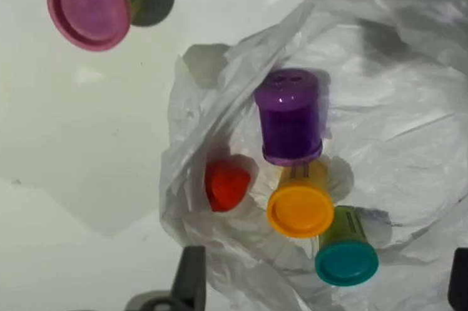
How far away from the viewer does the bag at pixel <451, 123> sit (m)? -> 0.34 m.
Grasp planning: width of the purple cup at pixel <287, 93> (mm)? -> 41 mm.
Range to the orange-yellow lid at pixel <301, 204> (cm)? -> 35 cm.
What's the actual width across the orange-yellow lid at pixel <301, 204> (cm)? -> 5 cm.
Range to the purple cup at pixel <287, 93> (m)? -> 0.30 m.
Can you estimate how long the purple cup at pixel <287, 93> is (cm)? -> 7 cm.
